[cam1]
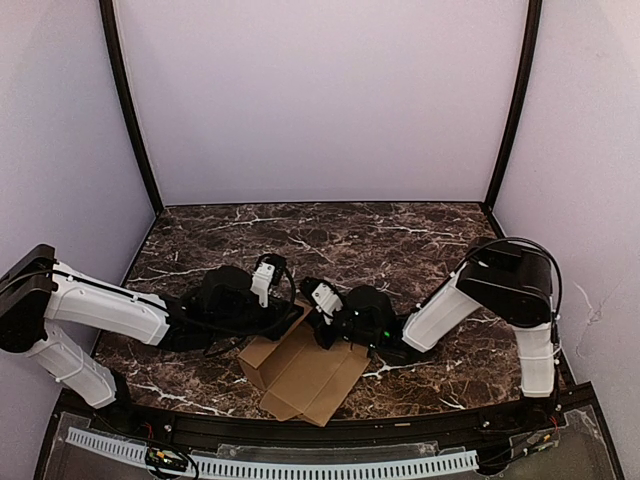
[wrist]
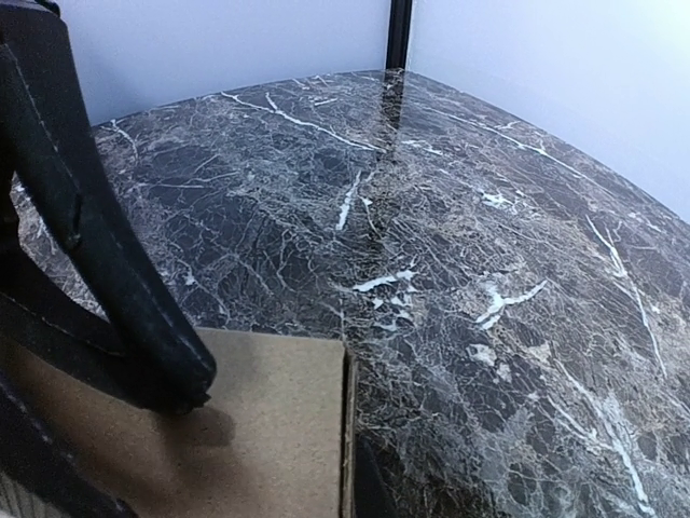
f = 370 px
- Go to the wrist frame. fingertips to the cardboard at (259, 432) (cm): 4.7
